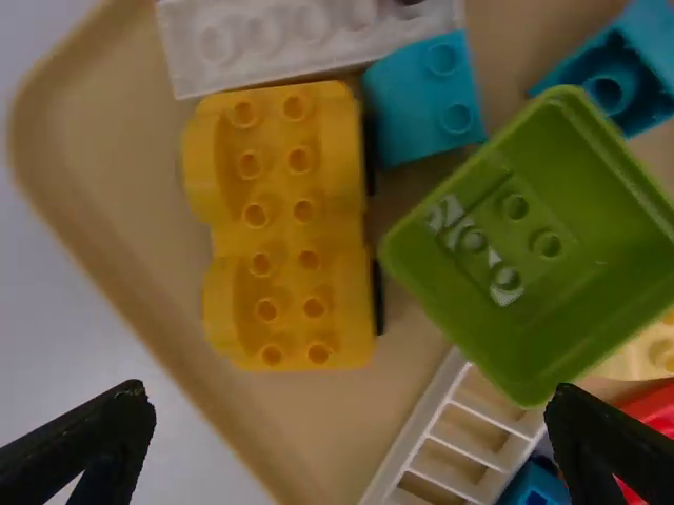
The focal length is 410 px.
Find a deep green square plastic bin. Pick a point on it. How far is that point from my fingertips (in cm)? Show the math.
Where the fingertips would meet: at (348, 405), depth ≈ 9.5 cm
Deep green square plastic bin: at (590, 285), depth ≈ 12.4 cm
Forward = object depth − fingertip depth = 12.4 − 9.5 = 2.9 cm
Right of the fingertips ≈ 7.4 cm
Down from the fingertips ≈ -2.6 cm
Distance = √(forward² + right² + down²) = √(2.9² + 7.4² + (-2.6)²) = 8.4 cm
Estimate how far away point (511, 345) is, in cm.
12.6
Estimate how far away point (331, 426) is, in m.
0.172
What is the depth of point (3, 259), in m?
0.172
